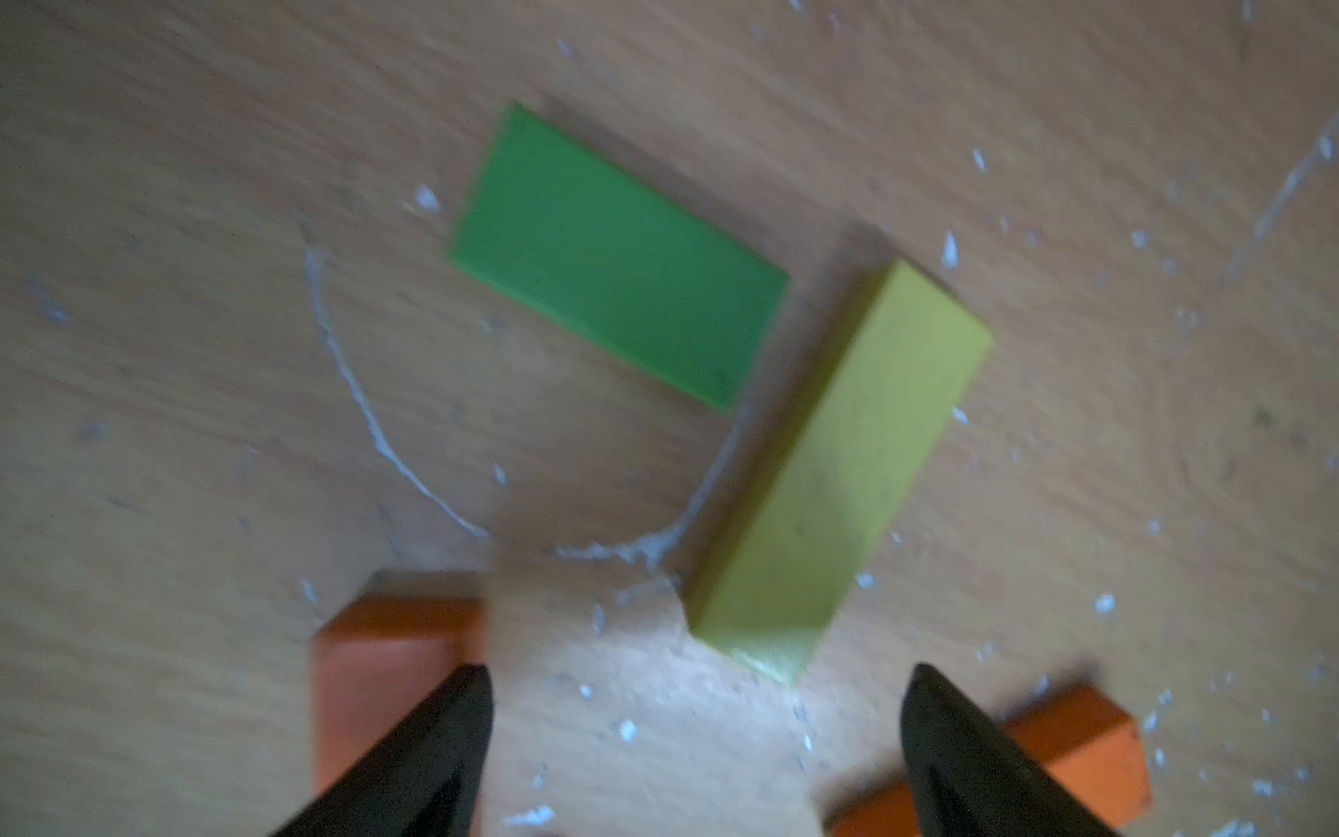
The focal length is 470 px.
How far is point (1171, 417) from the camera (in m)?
0.130
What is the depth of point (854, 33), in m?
0.103
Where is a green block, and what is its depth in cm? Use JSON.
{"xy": [569, 236], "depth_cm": 8.8}
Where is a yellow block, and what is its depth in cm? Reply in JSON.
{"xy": [806, 524], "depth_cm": 10.6}
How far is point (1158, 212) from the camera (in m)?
0.121
